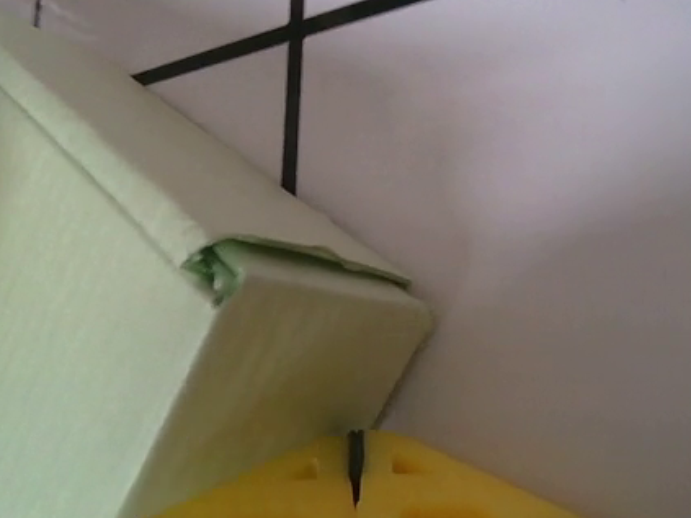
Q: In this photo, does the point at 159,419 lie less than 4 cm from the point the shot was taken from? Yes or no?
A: no
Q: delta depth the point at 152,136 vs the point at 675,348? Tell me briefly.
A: That's about 2.3 cm.
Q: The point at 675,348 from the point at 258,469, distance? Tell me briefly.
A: Best guess: 5.3 cm.
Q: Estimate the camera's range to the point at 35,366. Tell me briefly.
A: Somewhere near 8.9 cm.
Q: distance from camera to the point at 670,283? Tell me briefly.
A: Approximately 8.1 cm.
